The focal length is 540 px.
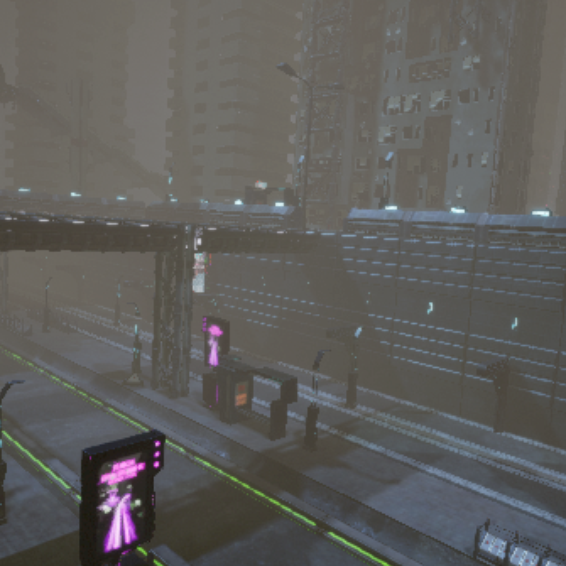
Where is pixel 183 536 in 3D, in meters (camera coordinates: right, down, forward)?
(-4.21, 10.92, 23.45)

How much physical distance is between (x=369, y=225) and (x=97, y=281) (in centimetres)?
4498

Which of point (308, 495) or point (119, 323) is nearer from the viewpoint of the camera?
point (308, 495)

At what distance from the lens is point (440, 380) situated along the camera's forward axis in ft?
124

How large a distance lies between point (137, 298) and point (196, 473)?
4045 cm

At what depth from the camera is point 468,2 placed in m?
50.2

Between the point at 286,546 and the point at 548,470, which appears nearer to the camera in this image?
the point at 286,546

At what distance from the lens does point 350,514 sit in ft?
81.1

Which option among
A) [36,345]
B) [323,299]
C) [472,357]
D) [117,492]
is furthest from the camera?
[36,345]

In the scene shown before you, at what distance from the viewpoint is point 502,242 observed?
114ft

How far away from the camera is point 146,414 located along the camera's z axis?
36719 millimetres

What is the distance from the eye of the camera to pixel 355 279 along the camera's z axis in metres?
42.8

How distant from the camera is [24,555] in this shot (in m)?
20.1

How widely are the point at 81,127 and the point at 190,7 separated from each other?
79.3 feet

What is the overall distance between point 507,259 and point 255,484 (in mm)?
20755

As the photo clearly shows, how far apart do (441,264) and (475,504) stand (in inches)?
675

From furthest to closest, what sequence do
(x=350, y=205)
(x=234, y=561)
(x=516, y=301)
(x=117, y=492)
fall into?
1. (x=350, y=205)
2. (x=516, y=301)
3. (x=234, y=561)
4. (x=117, y=492)

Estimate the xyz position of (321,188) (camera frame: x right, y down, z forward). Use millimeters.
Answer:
(4544, -10561, 60619)

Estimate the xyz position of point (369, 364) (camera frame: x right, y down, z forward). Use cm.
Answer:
(693, 645, 4235)

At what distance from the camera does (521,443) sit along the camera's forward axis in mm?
32642

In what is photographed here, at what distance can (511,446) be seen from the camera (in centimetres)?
3204

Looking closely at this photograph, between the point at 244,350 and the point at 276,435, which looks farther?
the point at 244,350

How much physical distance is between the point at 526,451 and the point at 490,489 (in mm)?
6328
